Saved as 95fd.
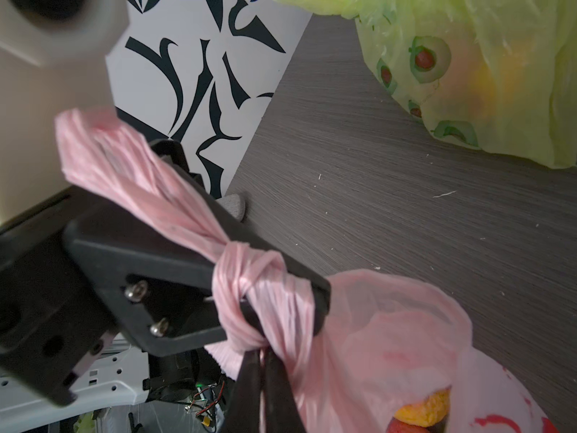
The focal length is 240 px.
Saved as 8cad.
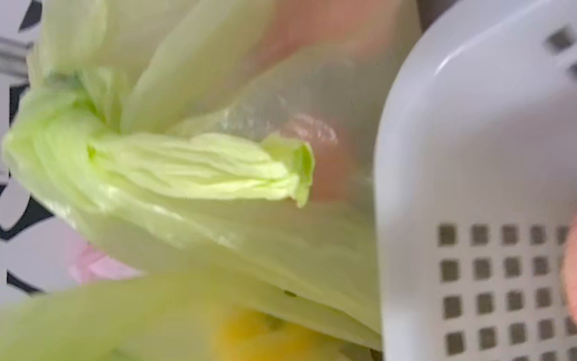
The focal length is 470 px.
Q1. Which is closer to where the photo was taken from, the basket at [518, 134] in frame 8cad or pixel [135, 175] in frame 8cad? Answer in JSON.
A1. {"result": "basket at [518, 134] in frame 8cad"}

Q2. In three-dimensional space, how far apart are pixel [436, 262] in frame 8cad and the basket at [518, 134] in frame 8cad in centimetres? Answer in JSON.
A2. {"result_cm": 5}

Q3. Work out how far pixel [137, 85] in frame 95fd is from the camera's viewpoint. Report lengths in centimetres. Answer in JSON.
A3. {"result_cm": 46}

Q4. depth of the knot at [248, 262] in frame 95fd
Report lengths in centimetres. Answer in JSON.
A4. {"result_cm": 7}

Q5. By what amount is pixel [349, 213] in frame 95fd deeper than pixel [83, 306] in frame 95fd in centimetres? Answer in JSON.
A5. {"result_cm": 30}

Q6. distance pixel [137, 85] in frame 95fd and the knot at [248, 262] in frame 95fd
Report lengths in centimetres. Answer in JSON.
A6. {"result_cm": 54}

